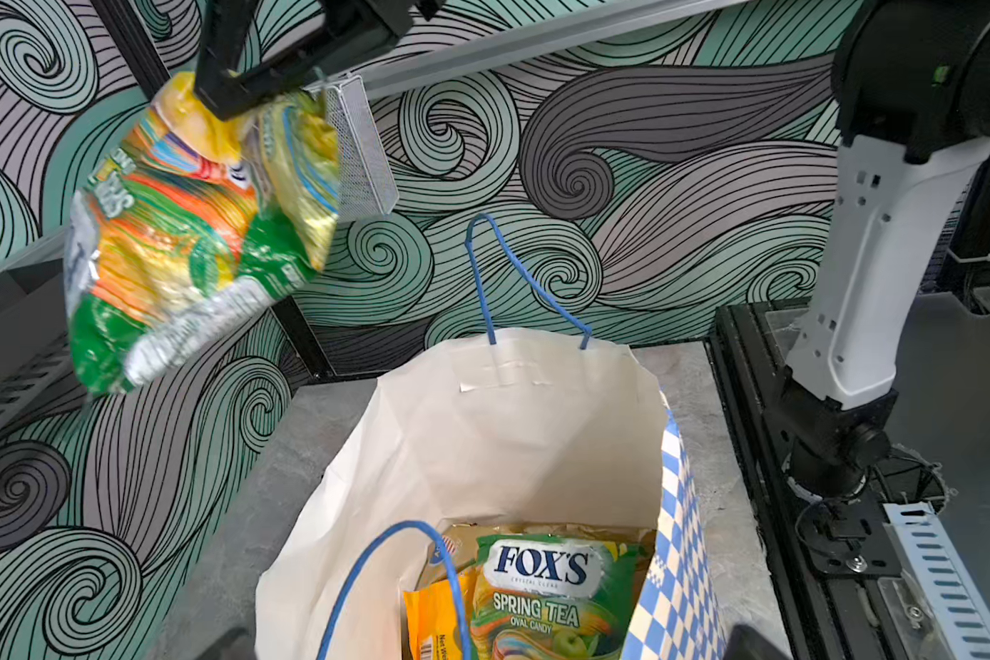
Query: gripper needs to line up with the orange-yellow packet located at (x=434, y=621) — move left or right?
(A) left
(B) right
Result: (A)
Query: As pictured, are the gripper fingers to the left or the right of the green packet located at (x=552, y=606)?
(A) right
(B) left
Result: (B)
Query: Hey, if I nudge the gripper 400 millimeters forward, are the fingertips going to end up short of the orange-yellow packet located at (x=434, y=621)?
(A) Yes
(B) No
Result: (B)
